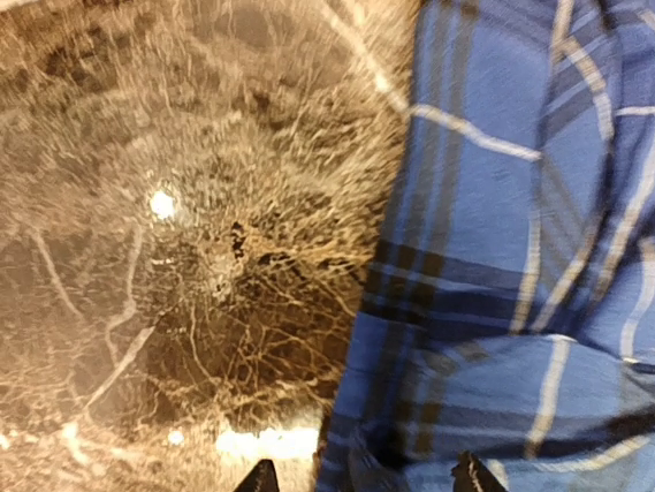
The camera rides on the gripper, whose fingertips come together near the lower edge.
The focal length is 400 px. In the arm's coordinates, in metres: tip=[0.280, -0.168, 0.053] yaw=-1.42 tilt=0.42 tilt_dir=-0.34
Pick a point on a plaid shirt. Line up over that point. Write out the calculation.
Plaid shirt: at (543, 331)
Going straight down, the gripper lands at: (343, 417)
Error right in the image ≈ 0.074 m
Error up in the image ≈ 0.027 m
Image right, in the arm's axes = (cos(yaw), sin(yaw)) = (cos(-1.42), sin(-1.42)) = (0.150, -0.989)
Image up, in the arm's axes = (-sin(yaw), cos(yaw)) = (0.989, 0.150)
Move = error right × image right + error up × image up = 0.074 × (0.150, -0.989) + 0.027 × (0.989, 0.150) = (0.038, -0.069) m
Goal = tip + move = (0.280, -0.168) + (0.038, -0.069) = (0.318, -0.237) m
Length of the move = √(0.038² + (-0.069)²) = 0.079 m
Lined up already (within 0.02 m)? 0.079 ≥ 0.02, so no
